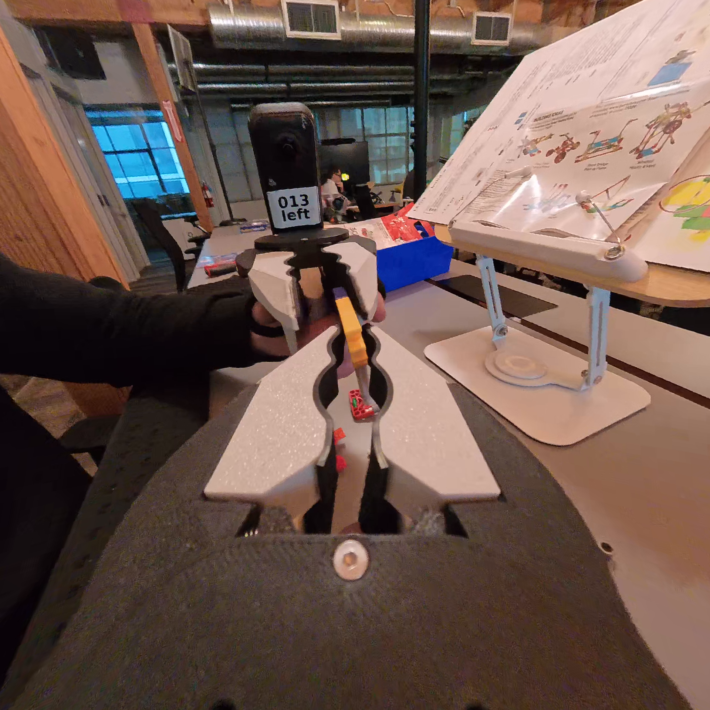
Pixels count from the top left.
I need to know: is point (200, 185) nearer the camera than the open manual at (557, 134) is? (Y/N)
N
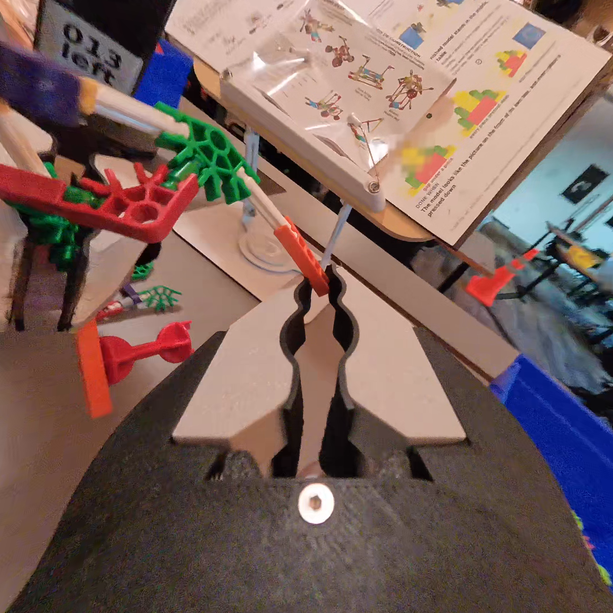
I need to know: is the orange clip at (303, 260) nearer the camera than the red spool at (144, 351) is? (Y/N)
Y
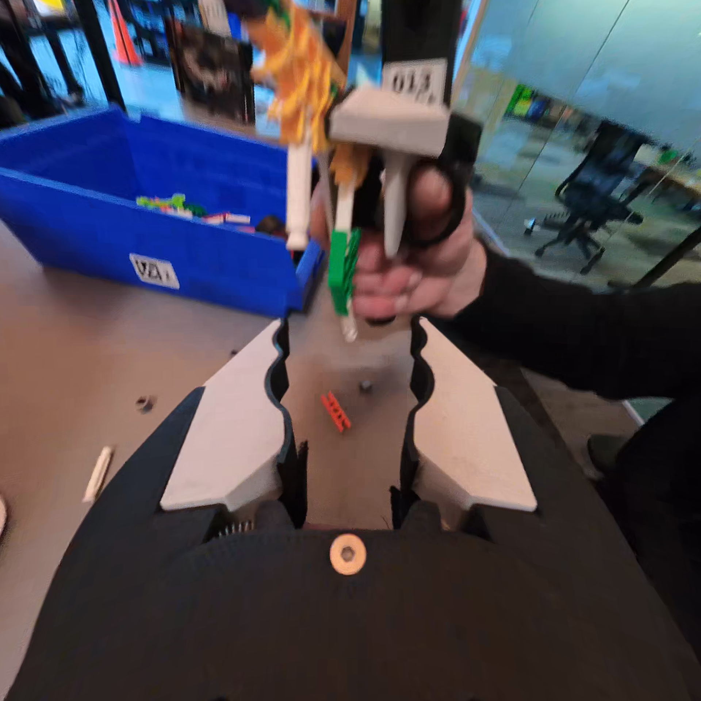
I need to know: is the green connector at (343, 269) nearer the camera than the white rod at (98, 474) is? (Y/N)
Y
